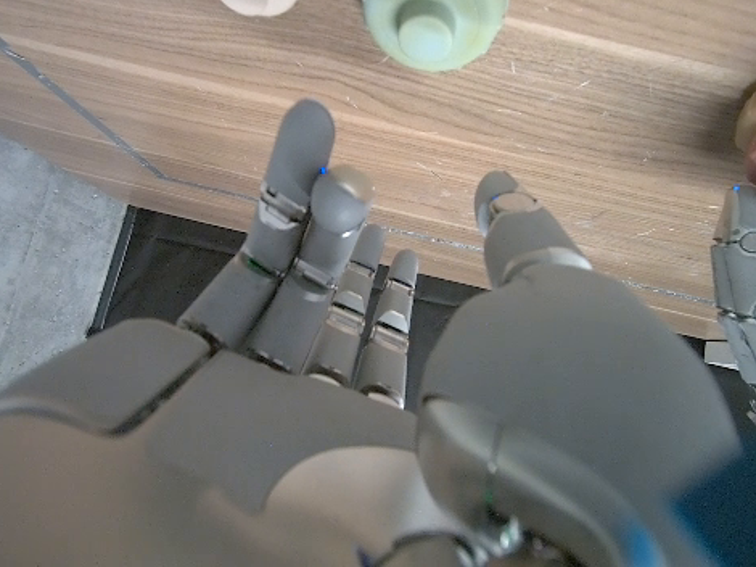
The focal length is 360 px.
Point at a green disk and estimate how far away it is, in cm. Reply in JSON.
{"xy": [435, 20], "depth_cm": 15.0}
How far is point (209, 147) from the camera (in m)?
0.395
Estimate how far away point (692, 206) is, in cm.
28.9
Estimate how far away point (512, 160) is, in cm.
28.3
